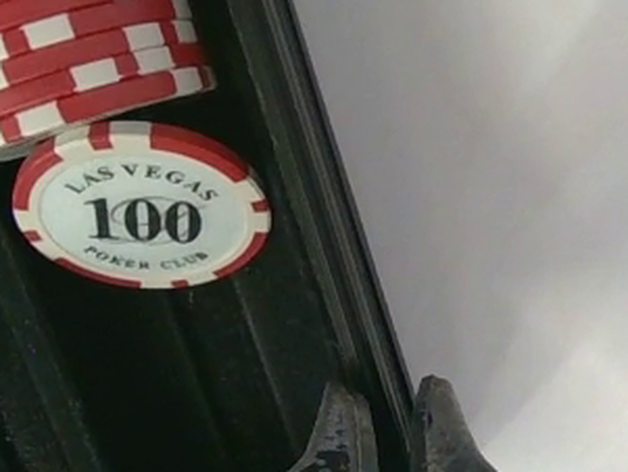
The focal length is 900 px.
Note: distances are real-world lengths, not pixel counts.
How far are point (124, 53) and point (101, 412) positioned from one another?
7.0 centimetres

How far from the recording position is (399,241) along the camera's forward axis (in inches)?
6.53

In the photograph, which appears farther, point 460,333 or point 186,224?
point 460,333

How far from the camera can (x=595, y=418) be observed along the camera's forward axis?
167 millimetres

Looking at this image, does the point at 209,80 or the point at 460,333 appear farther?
the point at 460,333

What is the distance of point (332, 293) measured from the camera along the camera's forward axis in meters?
0.136

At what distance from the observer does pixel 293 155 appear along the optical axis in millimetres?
134

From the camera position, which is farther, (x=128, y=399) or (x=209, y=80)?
(x=128, y=399)

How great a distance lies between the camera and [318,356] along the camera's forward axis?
0.165 metres

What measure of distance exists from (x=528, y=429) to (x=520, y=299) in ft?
0.087

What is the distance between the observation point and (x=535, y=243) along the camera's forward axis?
16.2 cm

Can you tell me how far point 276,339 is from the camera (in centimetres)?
16.5

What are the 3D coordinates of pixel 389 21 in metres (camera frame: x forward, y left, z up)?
(0.158, -0.013, 0.037)

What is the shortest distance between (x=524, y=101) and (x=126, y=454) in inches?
3.77

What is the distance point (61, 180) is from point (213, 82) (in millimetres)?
27

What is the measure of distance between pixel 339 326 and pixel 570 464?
65mm

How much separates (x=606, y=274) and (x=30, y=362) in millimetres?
105

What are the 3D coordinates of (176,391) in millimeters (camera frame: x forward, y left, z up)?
(169, 25, -29)

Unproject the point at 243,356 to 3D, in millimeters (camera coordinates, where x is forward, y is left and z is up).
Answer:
(167, 13, -22)

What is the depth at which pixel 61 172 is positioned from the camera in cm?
13.6

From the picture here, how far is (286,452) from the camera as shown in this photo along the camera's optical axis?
0.170m
